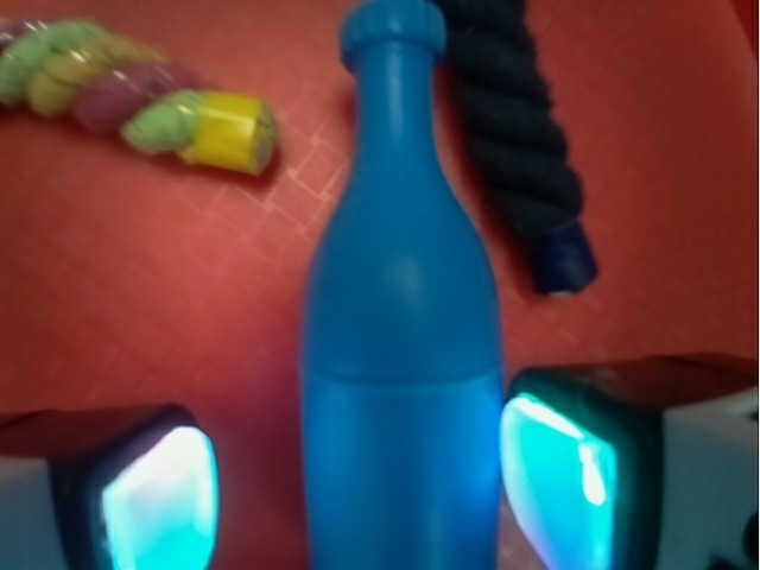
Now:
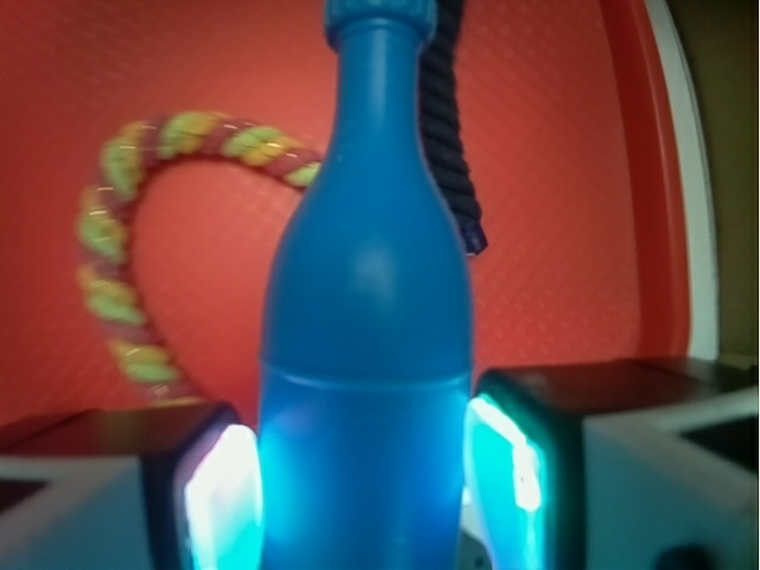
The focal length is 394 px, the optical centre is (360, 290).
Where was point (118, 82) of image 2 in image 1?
out of view
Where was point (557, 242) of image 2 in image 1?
[710, 255]
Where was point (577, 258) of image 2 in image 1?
[742, 283]
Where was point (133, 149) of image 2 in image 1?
out of view
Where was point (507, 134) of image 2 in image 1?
[609, 37]
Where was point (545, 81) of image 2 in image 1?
out of view
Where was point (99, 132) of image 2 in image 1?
out of view
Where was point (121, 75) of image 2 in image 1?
out of view
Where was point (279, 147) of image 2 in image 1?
[81, 57]
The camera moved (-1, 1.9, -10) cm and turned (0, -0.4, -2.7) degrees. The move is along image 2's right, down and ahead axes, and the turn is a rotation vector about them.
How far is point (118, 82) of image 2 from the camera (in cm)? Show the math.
Same point in image 1: out of view, so can't triangulate
Estimated depth ~ 16.7 cm
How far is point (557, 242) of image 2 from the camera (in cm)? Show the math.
Same point in image 1: (710, 255)
Lens distortion: too large to triangulate
Estimated depth ~ 18.8 cm
